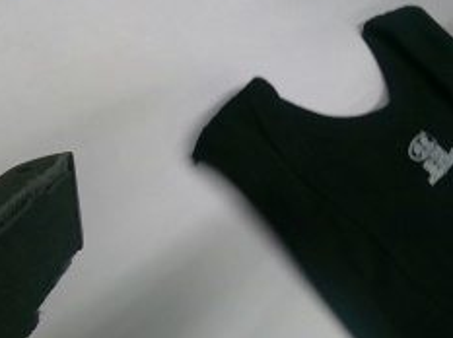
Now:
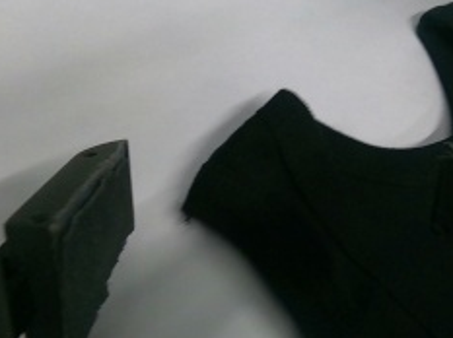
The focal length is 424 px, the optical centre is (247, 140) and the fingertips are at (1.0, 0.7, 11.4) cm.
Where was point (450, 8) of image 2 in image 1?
[386, 17]
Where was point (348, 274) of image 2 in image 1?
[311, 198]
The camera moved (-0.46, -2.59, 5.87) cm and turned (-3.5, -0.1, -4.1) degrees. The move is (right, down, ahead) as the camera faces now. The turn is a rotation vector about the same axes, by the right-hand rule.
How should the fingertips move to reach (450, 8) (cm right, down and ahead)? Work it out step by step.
Same point in image 1: (386, 17)
Lens distortion: small
With the camera's turn undone = (386, 17) rotated by (3.5, 0.1, 4.1) degrees = (399, -1)
Disparity in x = 399 - 450 = -51 px
Pixels from centre = 399 - 247 = 152 px
Depth = (focal length * move right - pixels from centre * move ahead) / disparity = (424 * (-0.46) - 152 * 5.87) / (-51) = (-195.04 - 892.24) / (-51) = -1087.28 / (-51) = 21.3 cm
Right of the camera = (x - centre x) * depth / focal length = (450 - 247) * 21.3 / 424 = 10.2 cm
Down from the camera = (y - centre y) * depth / focal length = (8 - 140) * 21.3 / 424 = -6.6 cm
Offset = (right, down, depth) - fingertips = (10.2, -6.6, 21.3) - (1.0, 0.7, 11.4) = (9.2, -7.3, 9.9) cm
If I closed now, would that point be between the fingertips? no
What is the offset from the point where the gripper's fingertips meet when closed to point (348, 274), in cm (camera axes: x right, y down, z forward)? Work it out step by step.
Same point in image 1: (311, 198)
Lens distortion: small
With the camera's turn undone = (311, 198) rotated by (3.5, 0.1, 4.1) degrees = (308, 176)
Disparity in y = 176 - 274 = -98 px
Pixels from centre = 176 - 140 = 36 px
Depth = (focal length * move down - pixels from centre * move ahead) / disparity = (424 * (-2.59) - 36 * 5.87) / (-98) = (-1098.16 - 211.32) / (-98) = -1309.48 / (-98) = 13.4 cm
Right of the camera = (x - centre x) * depth / focal length = (348 - 247) * 13.4 / 424 = 3.2 cm
Down from the camera = (y - centre y) * depth / focal length = (274 - 140) * 13.4 / 424 = 4.2 cm
Offset = (right, down, depth) - fingertips = (3.2, 4.2, 13.4) - (1.0, 0.7, 11.4) = (2.2, 3.5, 2.0) cm
If I closed now, would that point be between the fingertips? no
